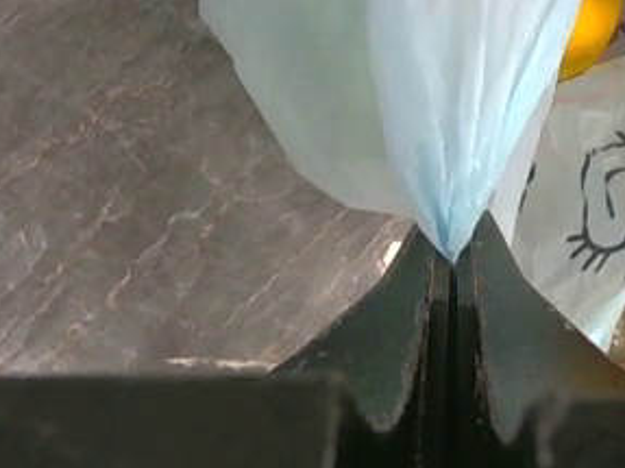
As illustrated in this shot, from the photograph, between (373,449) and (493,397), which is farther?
(493,397)

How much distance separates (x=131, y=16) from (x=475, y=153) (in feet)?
0.858

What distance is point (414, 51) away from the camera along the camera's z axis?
0.130m

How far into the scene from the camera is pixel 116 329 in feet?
1.158

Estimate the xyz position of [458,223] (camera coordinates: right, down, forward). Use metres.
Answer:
(0.021, -0.002, 0.122)

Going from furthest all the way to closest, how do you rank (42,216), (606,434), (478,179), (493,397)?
(42,216)
(478,179)
(493,397)
(606,434)

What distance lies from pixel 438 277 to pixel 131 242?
0.255m

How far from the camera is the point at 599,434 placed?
0.107 feet

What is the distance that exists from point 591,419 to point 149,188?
13.08 inches

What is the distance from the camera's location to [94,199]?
0.352m

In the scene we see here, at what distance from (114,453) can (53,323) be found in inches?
12.83

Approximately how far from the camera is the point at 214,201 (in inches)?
14.21

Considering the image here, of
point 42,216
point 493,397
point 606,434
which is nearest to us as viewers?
point 606,434

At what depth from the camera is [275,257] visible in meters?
0.366

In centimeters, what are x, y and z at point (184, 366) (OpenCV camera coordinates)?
(-4.9, 5.1, 35.8)

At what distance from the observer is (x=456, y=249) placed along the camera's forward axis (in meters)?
0.123

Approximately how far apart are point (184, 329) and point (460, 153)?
0.250 metres

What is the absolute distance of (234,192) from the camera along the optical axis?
0.363 m

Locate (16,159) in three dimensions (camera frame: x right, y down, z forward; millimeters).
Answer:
(-111, -29, 346)

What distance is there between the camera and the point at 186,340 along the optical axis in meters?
0.359

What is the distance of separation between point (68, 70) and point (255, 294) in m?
0.116

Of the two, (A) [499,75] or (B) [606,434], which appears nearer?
(B) [606,434]
